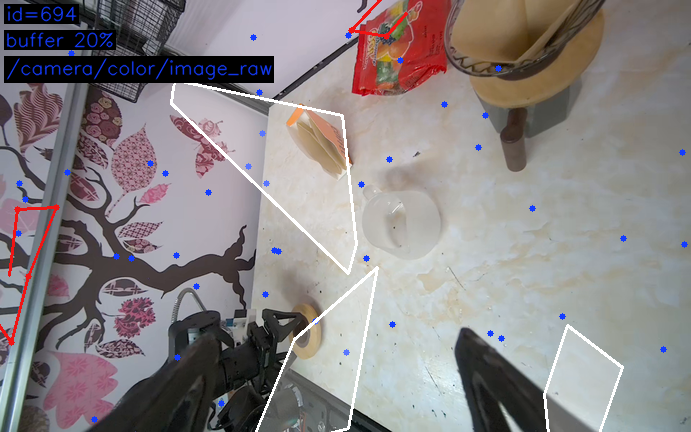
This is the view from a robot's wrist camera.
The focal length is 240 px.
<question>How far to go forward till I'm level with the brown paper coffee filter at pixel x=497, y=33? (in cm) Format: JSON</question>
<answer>{"value_cm": 20.4}</answer>
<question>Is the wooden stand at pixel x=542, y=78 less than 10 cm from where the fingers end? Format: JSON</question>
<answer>{"value": false}</answer>
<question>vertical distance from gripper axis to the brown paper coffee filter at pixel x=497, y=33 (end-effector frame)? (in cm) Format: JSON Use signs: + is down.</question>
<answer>{"down_cm": -11.9}</answer>
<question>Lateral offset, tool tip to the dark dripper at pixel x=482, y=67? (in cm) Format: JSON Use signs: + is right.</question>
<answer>{"right_cm": 12.5}</answer>
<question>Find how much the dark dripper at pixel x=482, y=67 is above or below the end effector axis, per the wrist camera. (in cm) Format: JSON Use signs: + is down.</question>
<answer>{"down_cm": -9.2}</answer>
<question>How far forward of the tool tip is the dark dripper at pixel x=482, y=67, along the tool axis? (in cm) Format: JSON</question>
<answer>{"value_cm": 16.4}</answer>
